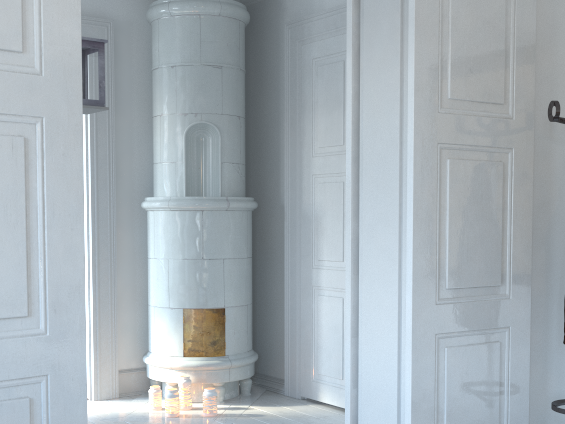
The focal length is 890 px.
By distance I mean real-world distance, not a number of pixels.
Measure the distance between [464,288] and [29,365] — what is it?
1737mm

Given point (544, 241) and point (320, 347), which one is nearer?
point (544, 241)

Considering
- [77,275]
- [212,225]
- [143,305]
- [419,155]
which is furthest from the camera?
[143,305]

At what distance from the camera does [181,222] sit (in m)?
5.66

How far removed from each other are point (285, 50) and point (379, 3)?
257 centimetres

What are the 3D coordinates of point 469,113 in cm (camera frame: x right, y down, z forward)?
(72, -37, 344)

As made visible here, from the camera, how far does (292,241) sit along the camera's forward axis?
5.92 metres

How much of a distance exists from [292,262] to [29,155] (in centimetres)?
359

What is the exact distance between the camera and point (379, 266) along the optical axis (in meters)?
3.44

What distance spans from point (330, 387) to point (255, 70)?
2.33 meters

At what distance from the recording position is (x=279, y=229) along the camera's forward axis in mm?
6151

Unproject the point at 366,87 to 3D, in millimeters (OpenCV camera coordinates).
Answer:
(327, -483, 3509)

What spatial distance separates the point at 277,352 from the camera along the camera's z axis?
243 inches

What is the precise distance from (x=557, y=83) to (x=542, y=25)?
10.0 inches

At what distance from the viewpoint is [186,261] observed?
18.5ft

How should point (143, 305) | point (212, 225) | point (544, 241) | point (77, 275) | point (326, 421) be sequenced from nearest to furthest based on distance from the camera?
point (77, 275) → point (544, 241) → point (326, 421) → point (212, 225) → point (143, 305)

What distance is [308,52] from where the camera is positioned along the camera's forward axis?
580 cm

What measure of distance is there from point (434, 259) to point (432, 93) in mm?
615

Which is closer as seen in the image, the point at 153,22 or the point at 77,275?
the point at 77,275

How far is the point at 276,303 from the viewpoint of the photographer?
618 centimetres

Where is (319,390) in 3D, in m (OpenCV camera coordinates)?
(0.24, 1.16, 5.68)

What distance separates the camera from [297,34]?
5884 millimetres

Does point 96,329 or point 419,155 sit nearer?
point 419,155
